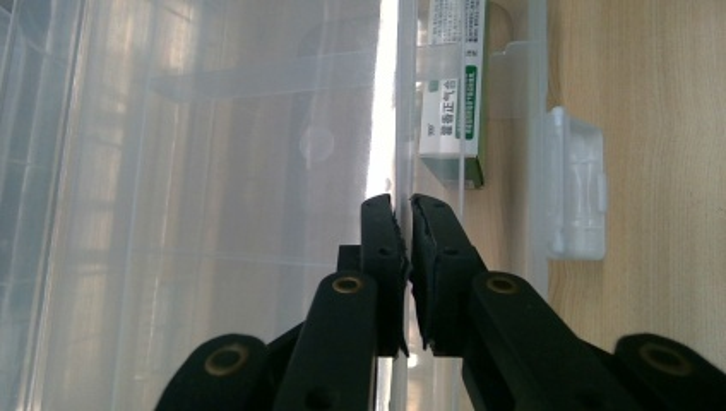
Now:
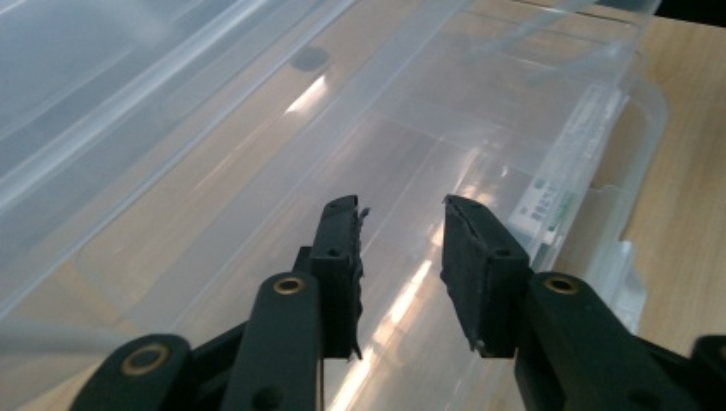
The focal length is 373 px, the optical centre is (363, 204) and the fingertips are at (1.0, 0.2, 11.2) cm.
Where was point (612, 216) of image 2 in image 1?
[530, 82]
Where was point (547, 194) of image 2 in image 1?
[447, 94]
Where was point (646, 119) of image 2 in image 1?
out of view
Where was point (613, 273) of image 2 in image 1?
[555, 154]
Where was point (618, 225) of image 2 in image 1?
[540, 91]
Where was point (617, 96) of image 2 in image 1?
out of view
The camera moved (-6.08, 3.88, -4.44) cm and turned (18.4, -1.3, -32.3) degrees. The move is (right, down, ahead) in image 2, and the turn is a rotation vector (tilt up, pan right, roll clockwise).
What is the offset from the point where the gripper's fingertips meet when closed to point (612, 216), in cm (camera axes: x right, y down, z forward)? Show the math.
Match in image 1: (530, 82)
Lens distortion: small
Corrected for the turn = (530, 82) rotated by (-18.4, 1.3, 32.3) degrees = (545, 308)
Disparity in y = 308 − 216 = 92 px
Pixels from centre = 308 − 204 = 104 px
Depth = (focal length × move down − pixels from centre × move ahead) / disparity = (373 × 3.88 − 104 × (-4.44)) / 92 = (1447.24 − (-461.76)) / 92 = 1909 / 92 = 20.8 cm
Right of the camera = (x − centre x) × depth / focal length = (612 − 363) × 20.8 / 373 = 13.9 cm
Down from the camera = (y − centre y) × depth / focal length = (216 − 204) × 20.8 / 373 = 0.7 cm
Offset = (right, down, depth) − fingertips = (13.9, 0.7, 20.8) − (1.0, 0.2, 11.2) = (12.9, 0.5, 9.6) cm
Is that point where the fingertips would close? no
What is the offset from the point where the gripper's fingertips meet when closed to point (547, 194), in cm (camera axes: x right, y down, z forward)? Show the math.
Match in image 1: (447, 94)
Lens distortion: small
Corrected for the turn = (447, 94) rotated by (-18.4, 1.3, 32.3) degrees = (466, 273)
Disparity in x = 466 − 547 = -81 px
Pixels from centre = 466 − 363 = 103 px
Depth = (focal length × move right − pixels from centre × move ahead) / disparity = (373 × (-6.08) − 103 × (-4.44)) / (-81) = (-2267.84 − (-457.32)) / (-81) = -1810.52 / (-81) = 22.4 cm
Right of the camera = (x − centre x) × depth / focal length = (547 − 363) × 22.4 / 373 = 11.0 cm
Down from the camera = (y − centre y) × depth / focal length = (194 − 204) × 22.4 / 373 = -0.6 cm
Offset = (right, down, depth) − fingertips = (11.0, -0.6, 22.4) − (1.0, 0.2, 11.2) = (10.0, -0.8, 11.2) cm
Is that point where the fingertips would close? no
